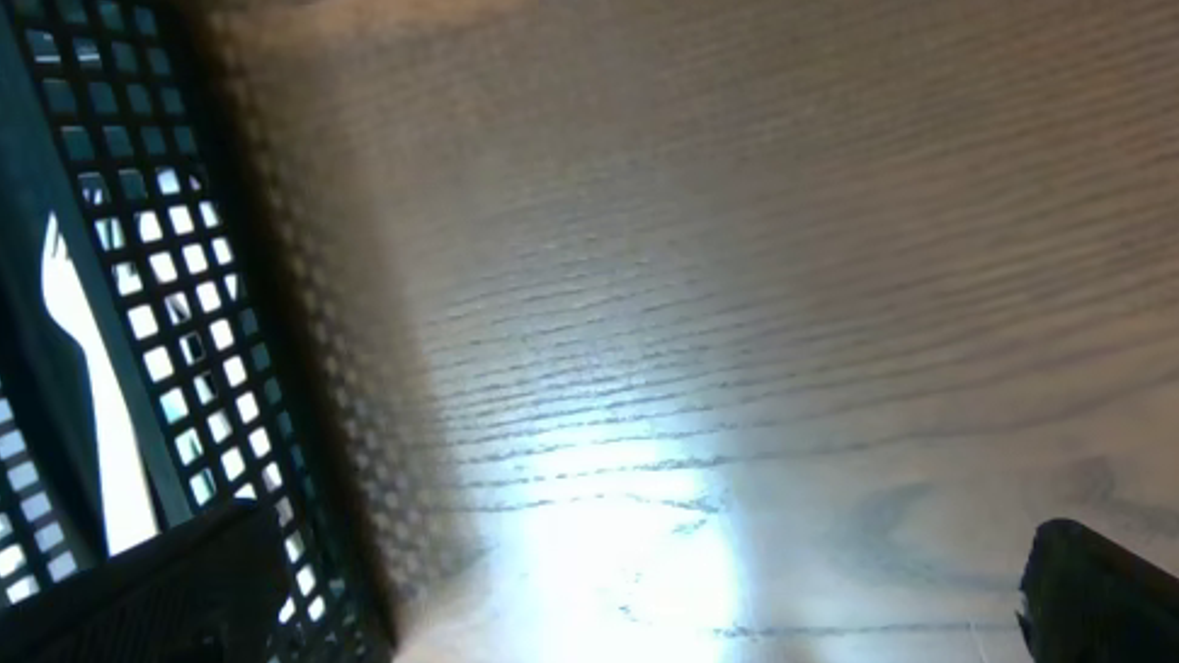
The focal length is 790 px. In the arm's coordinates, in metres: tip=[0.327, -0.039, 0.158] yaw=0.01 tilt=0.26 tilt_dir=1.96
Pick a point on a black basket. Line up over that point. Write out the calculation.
Black basket: at (54, 132)
Where the gripper would land: (701, 292)
Offset right in the image ≈ -0.154 m
Offset up in the image ≈ 0.053 m
Image right, in the arm's axes = (cos(yaw), sin(yaw)) = (cos(0.01), sin(0.01)) = (1.000, 0.010)
Image up, in the arm's axes = (-sin(yaw), cos(yaw)) = (-0.010, 1.000)
Move = offset right × image right + offset up × image up = -0.154 × (1.000, 0.010) + 0.053 × (-0.010, 1.000) = (-0.155, 0.051) m
Target = tip + move = (0.327, -0.039) + (-0.155, 0.051) = (0.172, 0.012) m
Length of the move = √((-0.155)² + 0.051²) = 0.163 m
Lined up to begin with (within 0.02 m)? 0.163 ≥ 0.02, so no
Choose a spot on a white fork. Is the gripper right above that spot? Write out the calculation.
White fork: at (124, 489)
Where the gripper would land: (701, 292)
Offset right in the image ≈ -0.215 m
Offset up in the image ≈ -0.079 m
Image right, in the arm's axes = (cos(yaw), sin(yaw)) = (cos(0.01), sin(0.01)) = (1.000, 0.010)
Image up, in the arm's axes = (-sin(yaw), cos(yaw)) = (-0.010, 1.000)
Move = offset right × image right + offset up × image up = -0.215 × (1.000, 0.010) + (-0.079) × (-0.010, 1.000) = (-0.214, -0.081) m
Target = tip + move = (0.327, -0.039) + (-0.214, -0.081) = (0.113, -0.120) m
Length of the move = √((-0.214)² + (-0.081)²) = 0.229 m
Lined up (within 0.02 m)? 0.229 ≥ 0.02, so no
